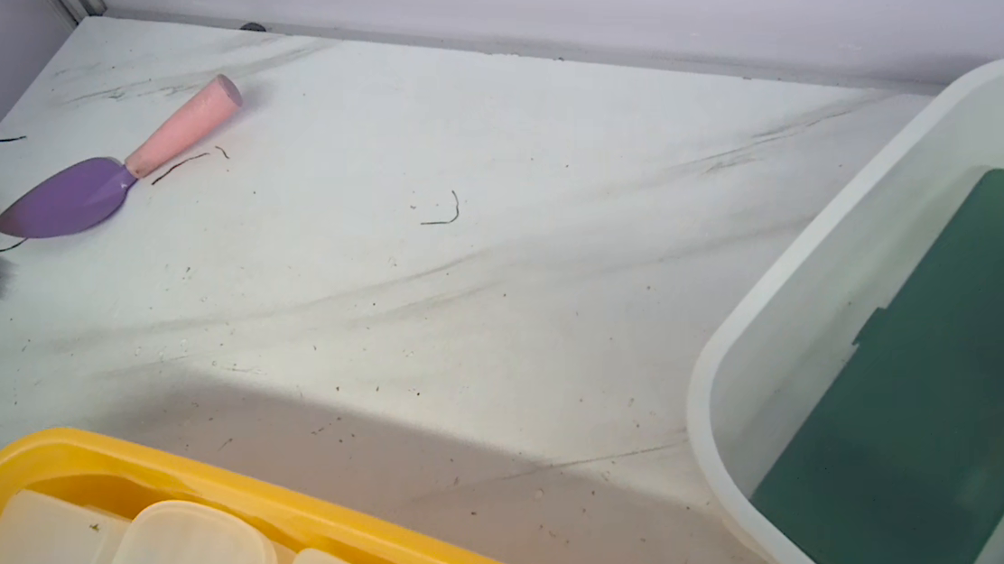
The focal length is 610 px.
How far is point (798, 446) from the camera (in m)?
0.253
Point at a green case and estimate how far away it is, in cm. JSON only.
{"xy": [890, 487], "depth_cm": 23.8}
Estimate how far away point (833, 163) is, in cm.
33.9
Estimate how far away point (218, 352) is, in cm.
38.5
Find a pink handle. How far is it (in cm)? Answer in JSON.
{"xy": [216, 100], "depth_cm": 44.7}
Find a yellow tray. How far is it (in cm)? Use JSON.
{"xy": [101, 472], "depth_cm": 29.4}
